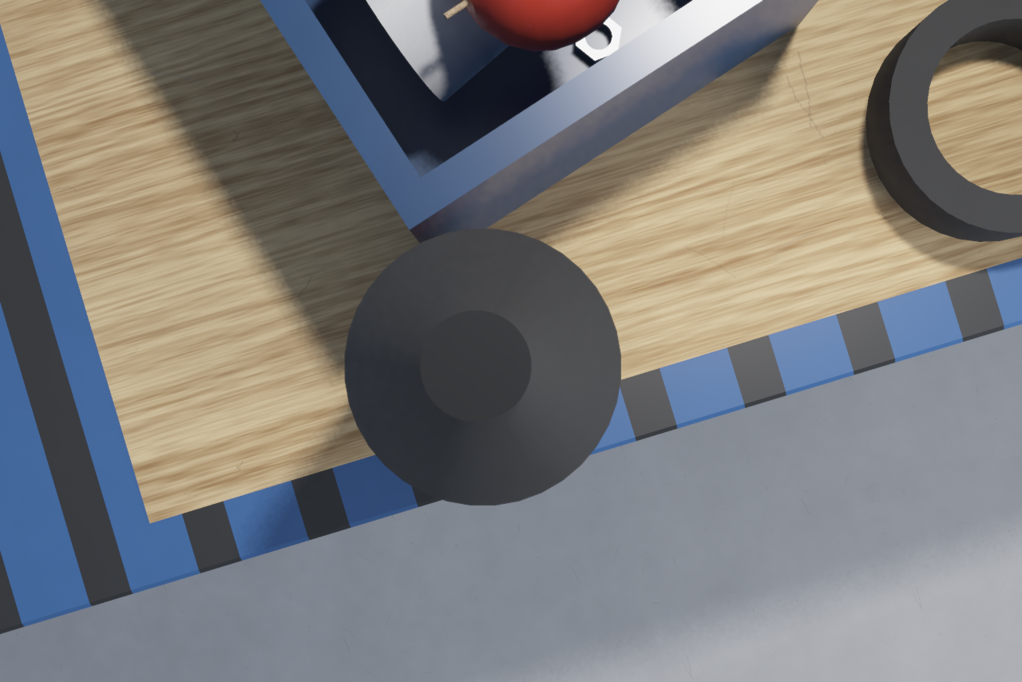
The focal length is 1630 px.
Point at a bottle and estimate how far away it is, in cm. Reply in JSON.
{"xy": [482, 366], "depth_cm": 43.8}
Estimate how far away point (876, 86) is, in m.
0.738
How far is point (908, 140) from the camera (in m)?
0.702
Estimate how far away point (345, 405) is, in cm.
74.9
